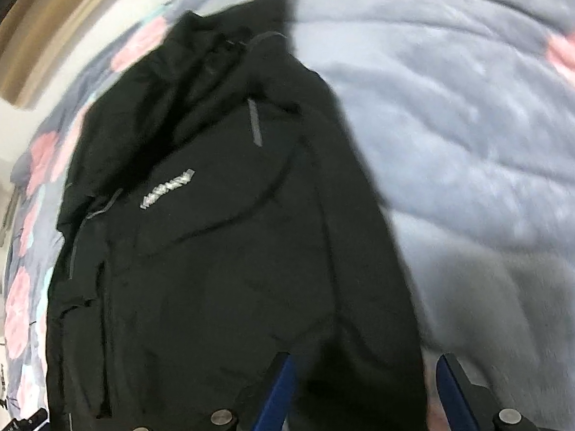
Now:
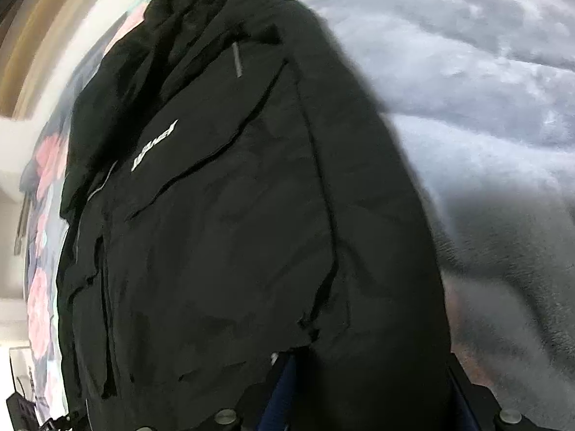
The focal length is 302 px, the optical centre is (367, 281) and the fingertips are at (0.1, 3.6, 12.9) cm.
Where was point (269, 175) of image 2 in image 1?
[286, 254]
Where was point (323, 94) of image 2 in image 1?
[336, 185]
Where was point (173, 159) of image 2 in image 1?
[190, 213]
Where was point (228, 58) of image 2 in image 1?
[245, 116]
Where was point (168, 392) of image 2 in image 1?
[175, 421]
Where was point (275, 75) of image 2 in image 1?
[292, 151]
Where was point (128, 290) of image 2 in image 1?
[138, 326]
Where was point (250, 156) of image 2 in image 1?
[268, 230]
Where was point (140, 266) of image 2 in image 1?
[153, 309]
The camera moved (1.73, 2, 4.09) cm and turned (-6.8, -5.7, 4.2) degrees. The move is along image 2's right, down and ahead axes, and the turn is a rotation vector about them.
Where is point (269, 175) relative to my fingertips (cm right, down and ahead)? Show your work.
Match in image 1: (286, 254)
Lens distortion: too large to triangulate
Depth by eye ≈ 14.6 cm
Right of the camera ≈ -5.2 cm
Down from the camera ≈ -5.6 cm
Offset = (right, down, depth) - fingertips = (-5.2, -5.6, 14.6) - (0.1, 3.6, 12.9) = (-5.3, -9.2, 1.7) cm
Between the fingers? no
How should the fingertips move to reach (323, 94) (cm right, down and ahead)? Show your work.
Match in image 1: (336, 185)
Lens distortion: too large to triangulate
Depth by eye ≈ 13.9 cm
Right of the camera ≈ -2.4 cm
Down from the camera ≈ -10.1 cm
Offset = (right, down, depth) - fingertips = (-2.4, -10.1, 13.9) - (0.1, 3.6, 12.9) = (-2.5, -13.7, 1.0) cm
Between the fingers? no
